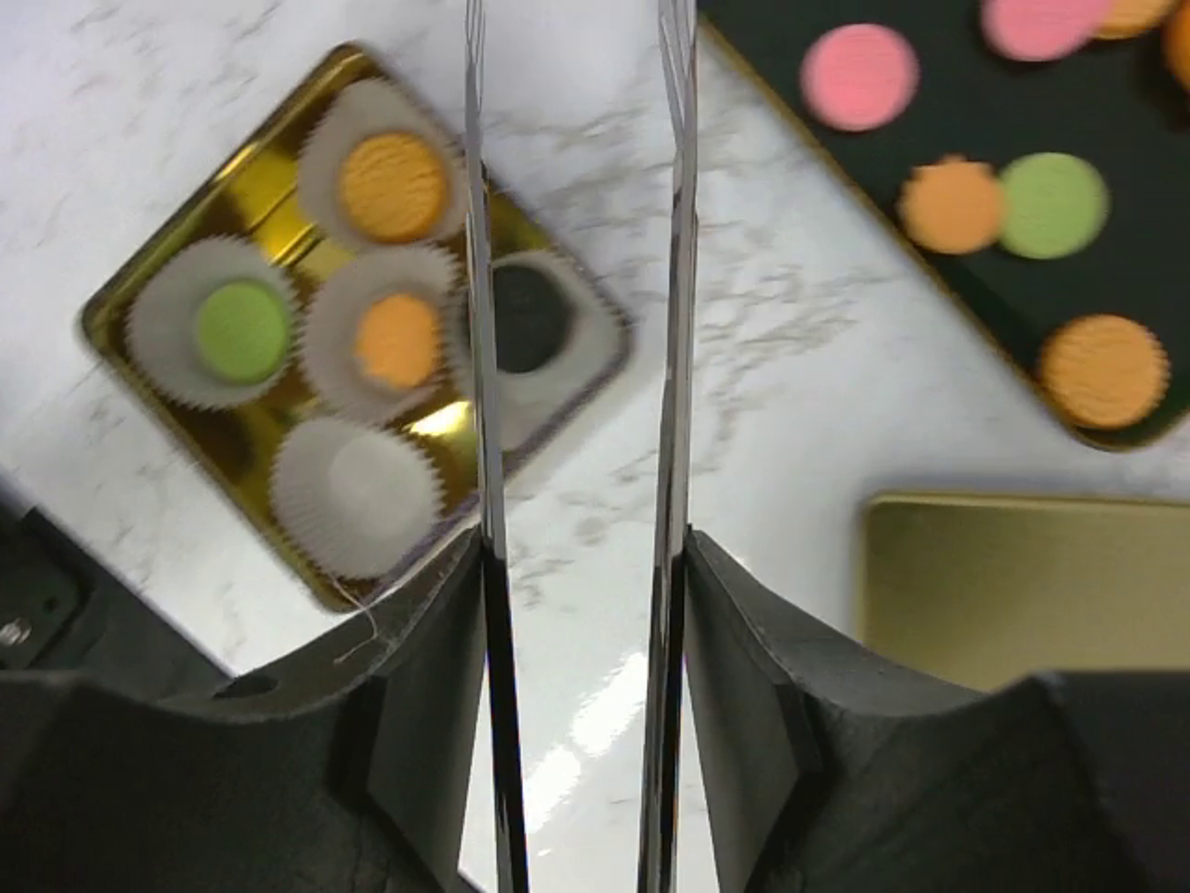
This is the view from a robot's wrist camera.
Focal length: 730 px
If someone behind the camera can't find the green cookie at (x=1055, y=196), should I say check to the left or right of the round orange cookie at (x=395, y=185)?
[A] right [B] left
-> [A] right
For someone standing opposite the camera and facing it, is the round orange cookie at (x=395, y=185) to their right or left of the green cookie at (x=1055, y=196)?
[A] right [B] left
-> [A] right
